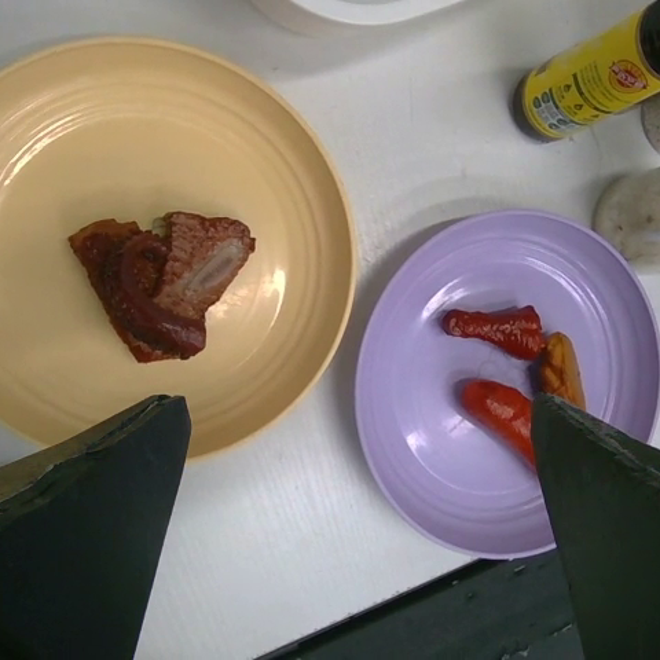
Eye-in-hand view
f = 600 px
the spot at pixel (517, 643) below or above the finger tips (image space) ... below
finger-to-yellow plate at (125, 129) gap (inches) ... 8.5
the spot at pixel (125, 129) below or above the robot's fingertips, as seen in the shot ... above
